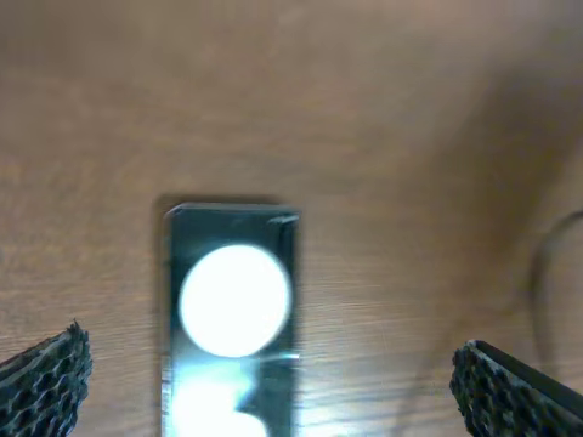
From the camera's point of view, is the spot at column 417, row 325 more than 12 centimeters away? (Y/N) Y
From the camera's point of view, is the spot at column 465, row 73 more than 21 centimeters away? (Y/N) Y
From the camera's point of view, is the spot at column 564, row 395 more than 10 centimeters away? (Y/N) N
From the camera's point of view, is the spot at column 60, row 37 more than 41 centimeters away? (Y/N) N
From the camera's point of view, is the spot at column 40, row 242 more than 31 centimeters away? (Y/N) N
From the camera's point of view, is the spot at column 538, row 143 more than 50 centimeters away? (Y/N) N
